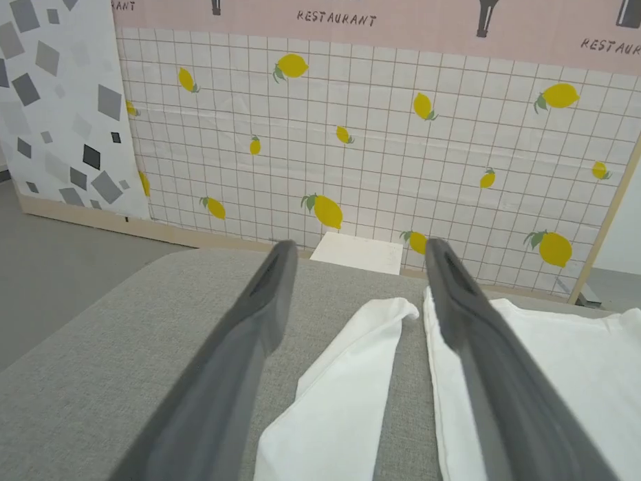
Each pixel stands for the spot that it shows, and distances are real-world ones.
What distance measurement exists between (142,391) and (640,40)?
37.85 inches

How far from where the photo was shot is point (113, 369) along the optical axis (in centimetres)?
27.5

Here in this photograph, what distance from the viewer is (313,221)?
95.2 cm

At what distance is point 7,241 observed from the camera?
3.738 ft

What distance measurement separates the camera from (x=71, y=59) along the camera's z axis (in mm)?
908

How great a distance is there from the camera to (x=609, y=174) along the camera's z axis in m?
0.686

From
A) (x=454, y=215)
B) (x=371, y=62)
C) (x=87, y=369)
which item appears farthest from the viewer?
(x=454, y=215)

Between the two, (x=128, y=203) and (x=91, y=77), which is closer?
(x=91, y=77)

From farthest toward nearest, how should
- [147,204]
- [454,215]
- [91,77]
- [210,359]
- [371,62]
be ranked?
[147,204] > [91,77] > [454,215] > [371,62] > [210,359]

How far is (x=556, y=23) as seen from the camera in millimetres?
599

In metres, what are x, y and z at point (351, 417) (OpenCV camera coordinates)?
(0.021, 0.121, 0.234)

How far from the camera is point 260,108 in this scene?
0.840 meters

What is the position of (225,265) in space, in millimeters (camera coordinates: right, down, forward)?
(-116, 30, 422)

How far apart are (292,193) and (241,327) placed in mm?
863

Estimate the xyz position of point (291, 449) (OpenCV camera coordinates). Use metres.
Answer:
(-0.018, 0.131, 0.217)

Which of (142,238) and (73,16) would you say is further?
(142,238)

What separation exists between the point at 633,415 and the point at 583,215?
0.671m

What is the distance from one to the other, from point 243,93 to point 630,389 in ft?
2.886

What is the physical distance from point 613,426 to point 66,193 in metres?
1.446

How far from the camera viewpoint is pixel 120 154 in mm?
1018

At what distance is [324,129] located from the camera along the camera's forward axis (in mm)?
821

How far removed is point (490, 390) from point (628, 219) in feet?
3.895

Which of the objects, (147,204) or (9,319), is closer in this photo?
(9,319)
